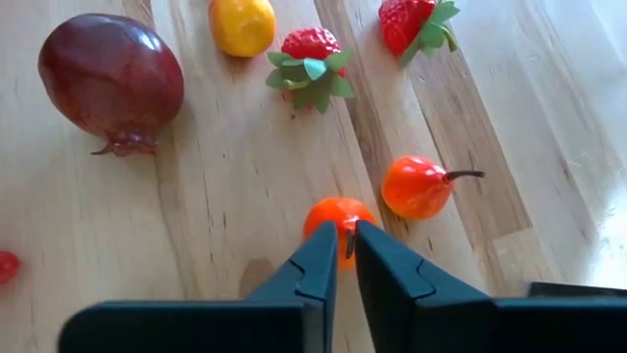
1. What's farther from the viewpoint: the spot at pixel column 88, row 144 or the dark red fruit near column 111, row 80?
The spot at pixel column 88, row 144.
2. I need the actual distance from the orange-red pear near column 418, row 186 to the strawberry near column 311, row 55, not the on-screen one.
About 7.7cm.
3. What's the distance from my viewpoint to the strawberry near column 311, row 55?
About 14.4cm.
